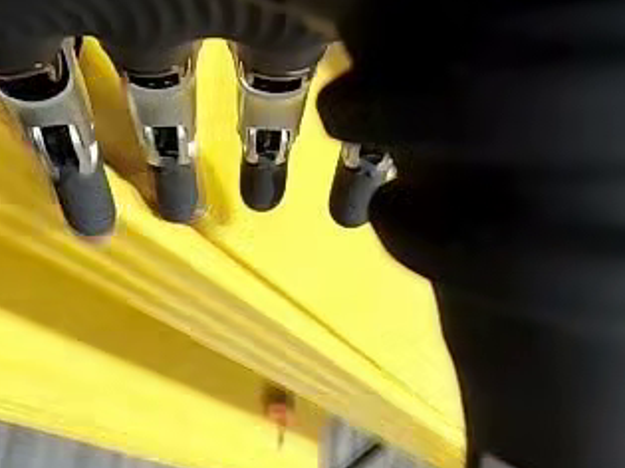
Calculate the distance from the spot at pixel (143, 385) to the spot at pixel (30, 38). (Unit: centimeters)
56.6 cm
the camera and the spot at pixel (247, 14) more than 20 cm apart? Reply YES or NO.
NO
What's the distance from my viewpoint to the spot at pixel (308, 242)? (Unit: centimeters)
21.7 cm
